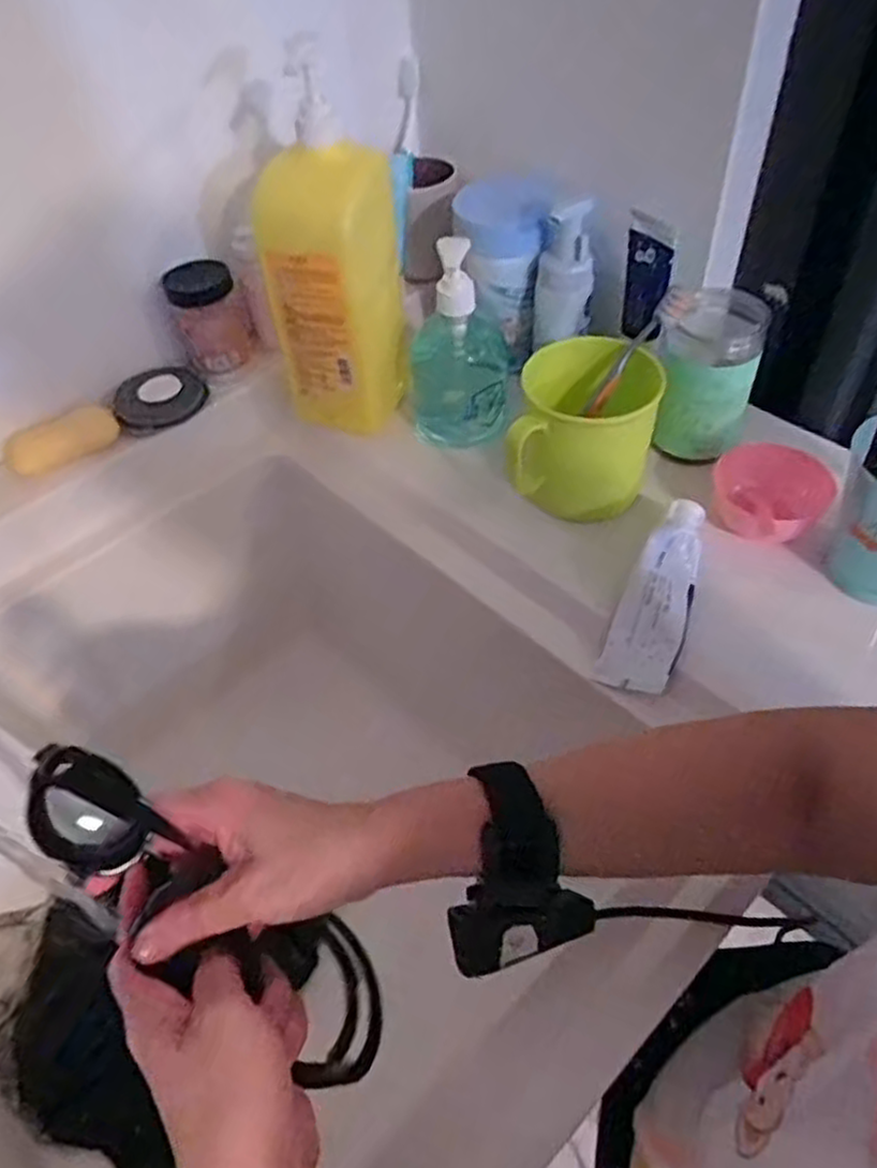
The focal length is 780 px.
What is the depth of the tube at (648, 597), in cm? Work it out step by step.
Edges: (692, 501), (626, 691)
Physical span ≈ 14.4 cm
Apparent span = √((692 - 626)² + (691 - 501)²) = 201 px
Distance = focal length · physical span / apparent span = 780 · 14.4 / 201 = 55.9 cm
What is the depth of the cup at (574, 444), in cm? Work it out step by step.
Edges: (587, 335), (587, 522)
Physical span ≈ 14.4 cm
Apparent span = 522 - 335 = 187 px
Distance = focal length · physical span / apparent span = 780 · 14.4 / 187 = 60.1 cm
